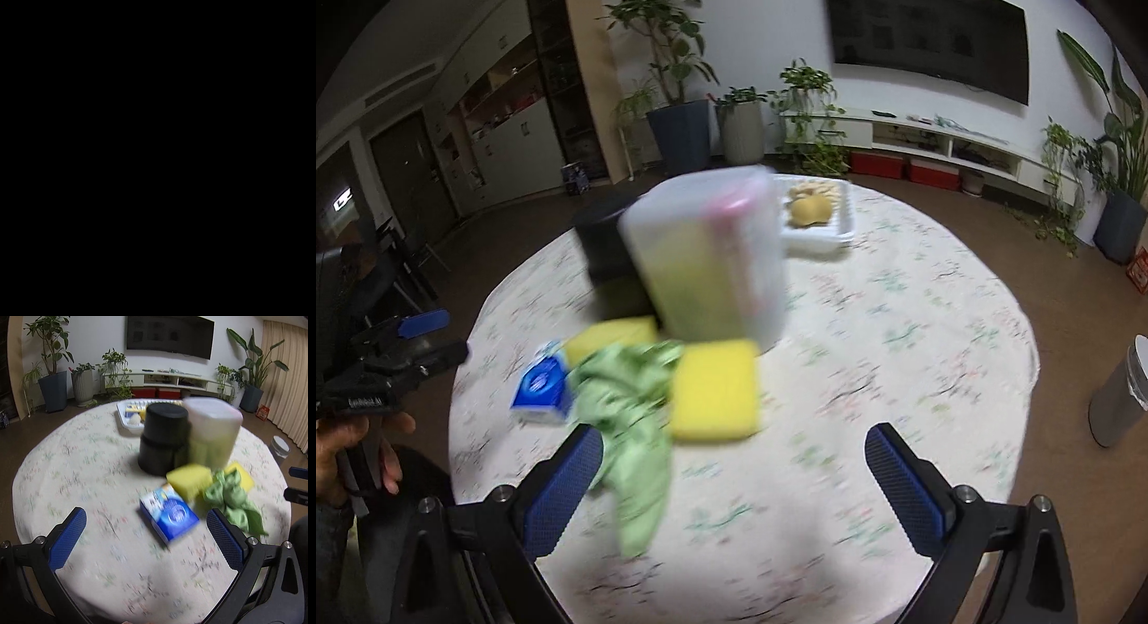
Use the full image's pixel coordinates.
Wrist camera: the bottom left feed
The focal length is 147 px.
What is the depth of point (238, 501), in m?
0.166
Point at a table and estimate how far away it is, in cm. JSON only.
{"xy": [80, 467], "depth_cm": 26.5}
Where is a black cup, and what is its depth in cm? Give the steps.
Position in the image: (162, 439)
Endpoints: (145, 420), (189, 427)
Size in pixels = sqrt((189 - 145)**2 + (427 - 420)**2) = 45 px
Real size ~ 7.0 cm
Distance from the camera = focal length * real size / size in pixels = 147 * 7.0 / 45 = 22.9 cm
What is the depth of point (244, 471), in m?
0.242
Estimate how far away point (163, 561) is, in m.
0.155
